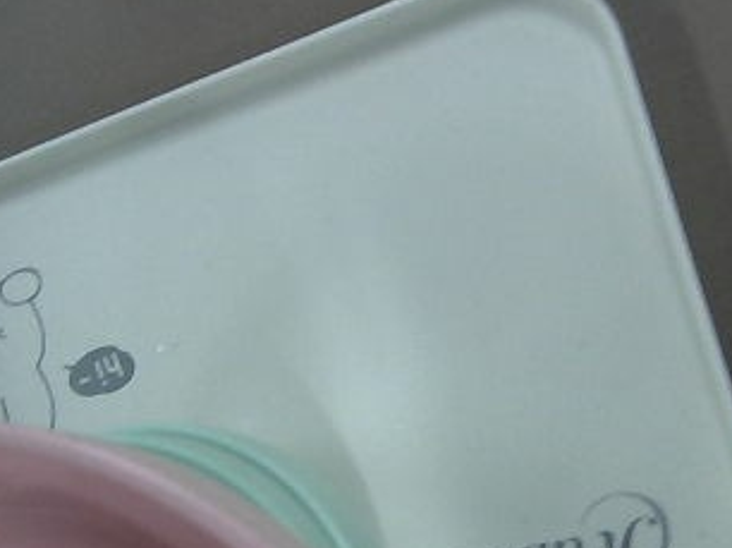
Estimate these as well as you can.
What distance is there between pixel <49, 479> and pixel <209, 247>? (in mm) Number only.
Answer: 158
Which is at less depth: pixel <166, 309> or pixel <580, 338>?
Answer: pixel <580, 338>
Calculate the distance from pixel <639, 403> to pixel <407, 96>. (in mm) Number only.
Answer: 115
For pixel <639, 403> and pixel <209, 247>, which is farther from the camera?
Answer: pixel <209, 247>
